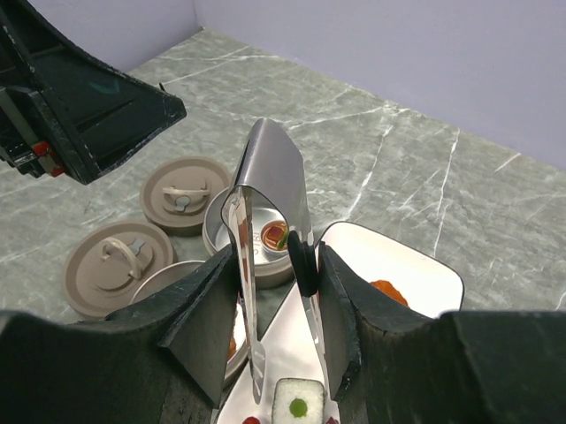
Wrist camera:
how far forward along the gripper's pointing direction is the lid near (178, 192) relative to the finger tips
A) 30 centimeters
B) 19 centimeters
B
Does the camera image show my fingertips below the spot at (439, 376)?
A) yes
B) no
B
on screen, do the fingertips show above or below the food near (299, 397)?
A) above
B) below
A
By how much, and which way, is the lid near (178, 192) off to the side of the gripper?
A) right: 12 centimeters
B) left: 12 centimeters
B
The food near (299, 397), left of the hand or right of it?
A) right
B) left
A
